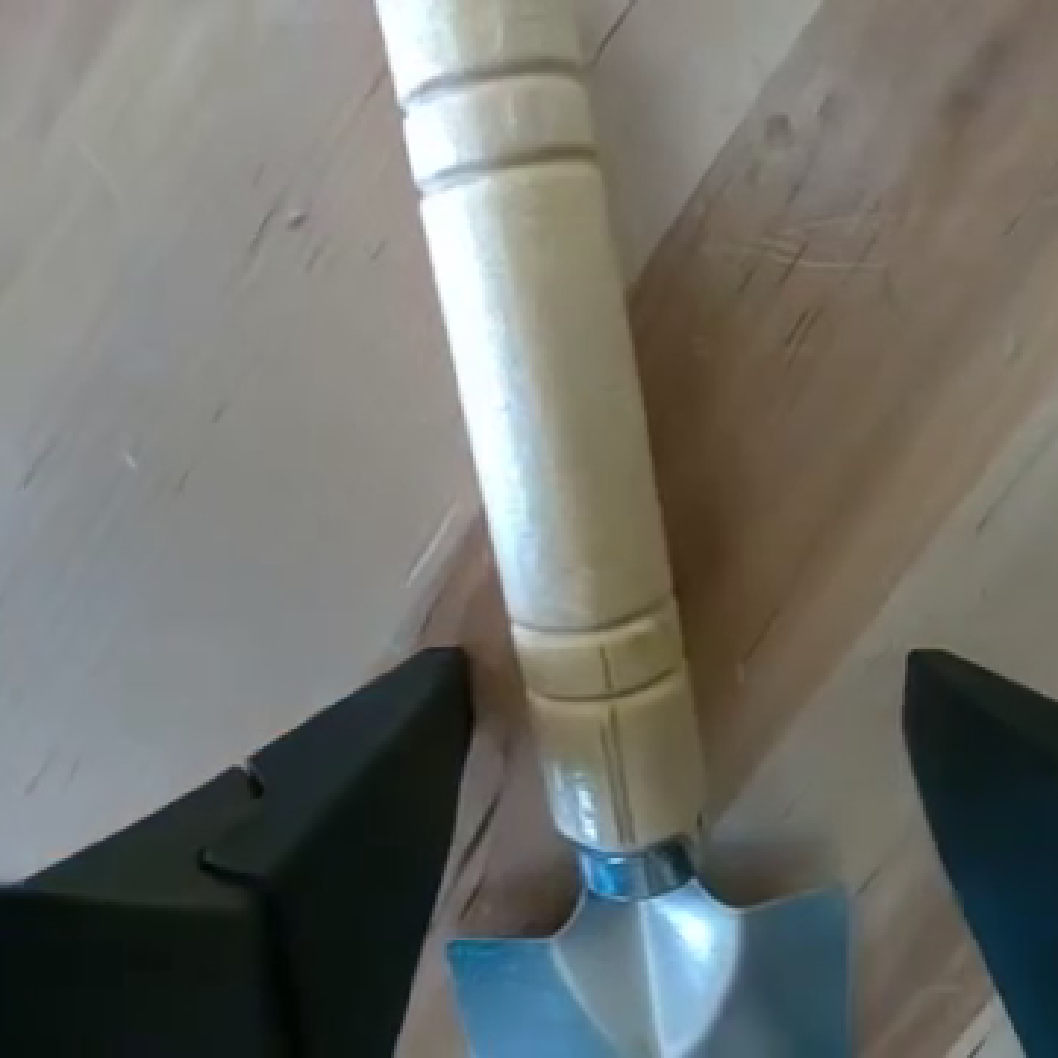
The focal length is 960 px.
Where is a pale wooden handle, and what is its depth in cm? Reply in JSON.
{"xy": [486, 54], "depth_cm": 7.4}
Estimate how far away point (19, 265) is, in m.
0.089
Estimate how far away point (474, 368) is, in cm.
8.1
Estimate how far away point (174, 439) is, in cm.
9.3
